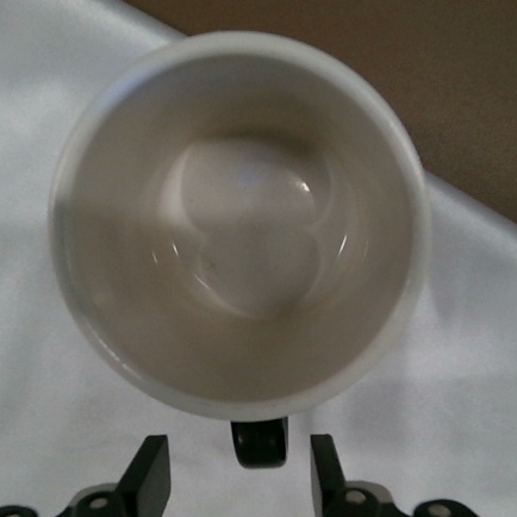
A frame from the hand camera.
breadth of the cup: 9.6 cm
